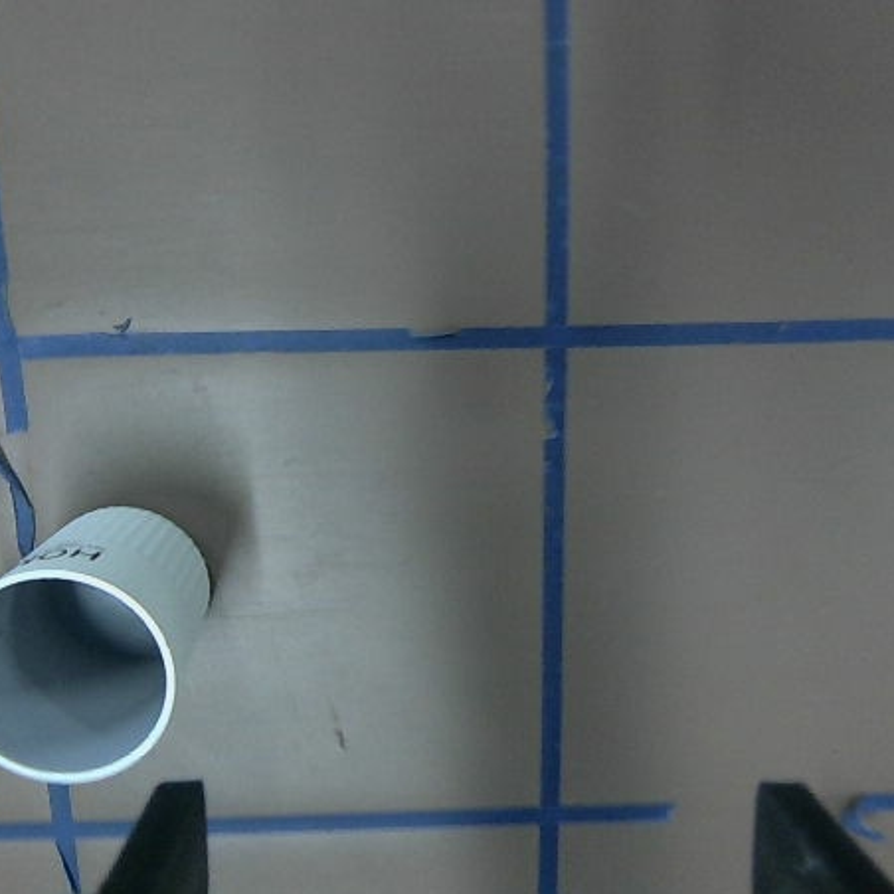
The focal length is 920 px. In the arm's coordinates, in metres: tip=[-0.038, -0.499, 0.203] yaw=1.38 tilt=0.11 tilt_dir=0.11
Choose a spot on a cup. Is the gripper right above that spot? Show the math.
Cup: at (56, 667)
Spot straight below the gripper: (414, 481)
Error right in the picture ≈ -0.157 m
Error up in the picture ≈ -0.071 m
Picture right, in the arm's axes = (cos(yaw), sin(yaw)) = (cos(1.38), sin(1.38)) = (0.190, 0.982)
Picture up, in the arm's axes = (-sin(yaw), cos(yaw)) = (-0.982, 0.190)
Move = error right * picture right + error up * picture up = -0.157 * (0.190, 0.982) + (-0.071) * (-0.982, 0.190) = (0.040, -0.168) m
New position = tip + move = (-0.038, -0.499) + (0.040, -0.168) = (0.002, -0.667) m
Distance to move = sqrt(0.040^2 + (-0.168)^2) = 0.173 m
Lined up (within 0.02 m)? 0.173 >= 0.02, so no
